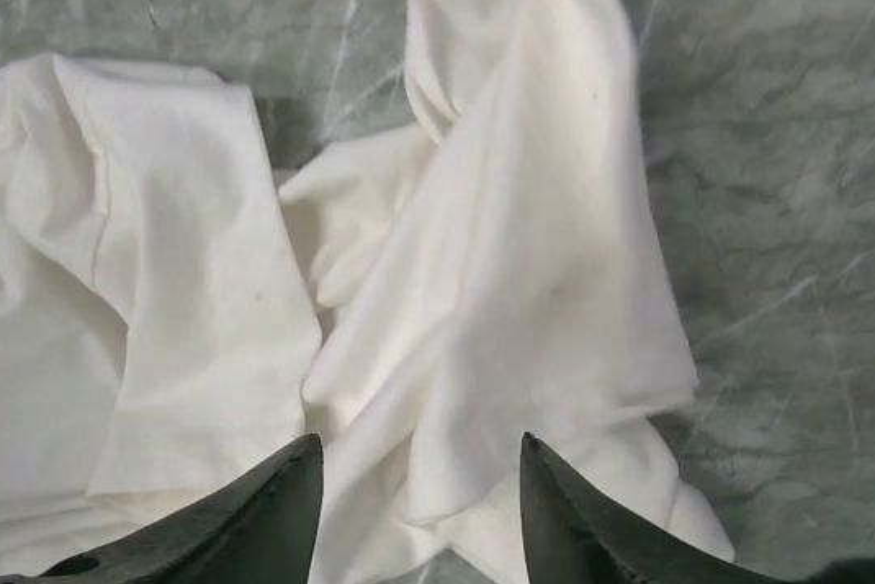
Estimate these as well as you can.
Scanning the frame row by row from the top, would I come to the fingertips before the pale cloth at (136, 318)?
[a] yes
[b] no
b
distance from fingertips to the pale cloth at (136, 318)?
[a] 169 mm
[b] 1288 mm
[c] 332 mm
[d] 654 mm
a
